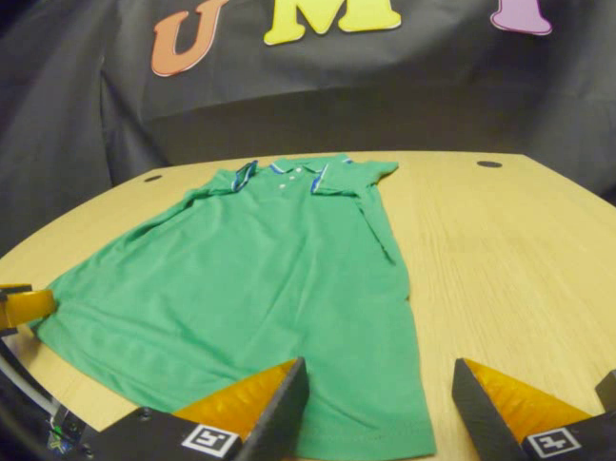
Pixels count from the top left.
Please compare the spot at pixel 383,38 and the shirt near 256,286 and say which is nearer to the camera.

The shirt near 256,286

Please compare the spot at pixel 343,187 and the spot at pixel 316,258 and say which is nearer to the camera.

The spot at pixel 316,258

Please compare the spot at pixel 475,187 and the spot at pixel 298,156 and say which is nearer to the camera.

The spot at pixel 475,187

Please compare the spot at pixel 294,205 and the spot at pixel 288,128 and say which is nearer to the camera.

The spot at pixel 294,205

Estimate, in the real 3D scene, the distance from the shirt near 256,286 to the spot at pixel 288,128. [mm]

595 mm

